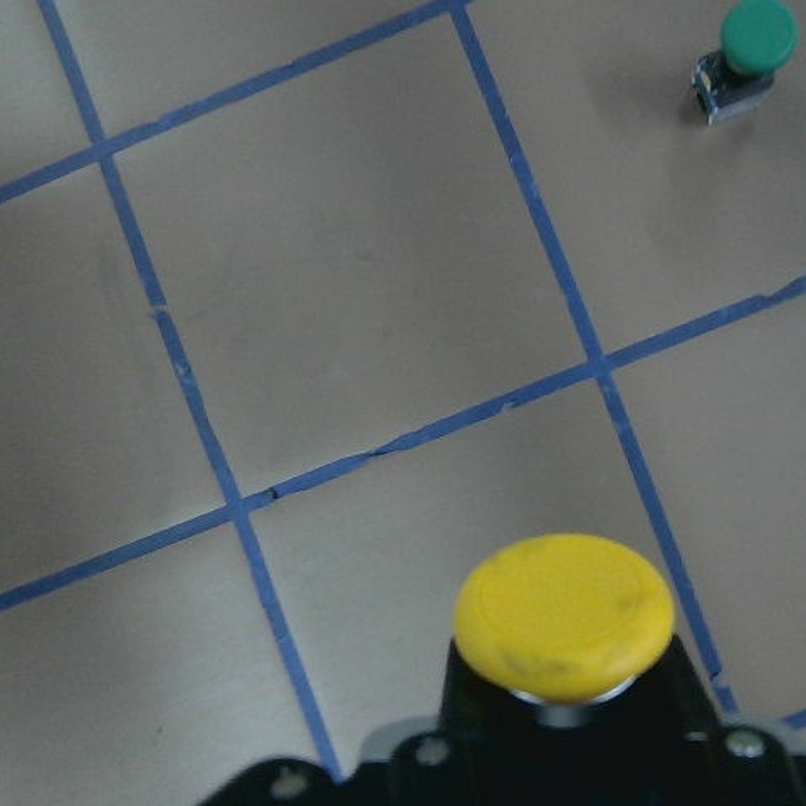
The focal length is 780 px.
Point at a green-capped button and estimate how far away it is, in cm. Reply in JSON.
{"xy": [759, 34], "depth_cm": 39.1}
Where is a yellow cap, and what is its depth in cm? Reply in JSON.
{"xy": [565, 617], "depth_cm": 13.7}
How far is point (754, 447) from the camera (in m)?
0.467
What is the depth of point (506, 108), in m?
0.475
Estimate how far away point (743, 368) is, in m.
0.468
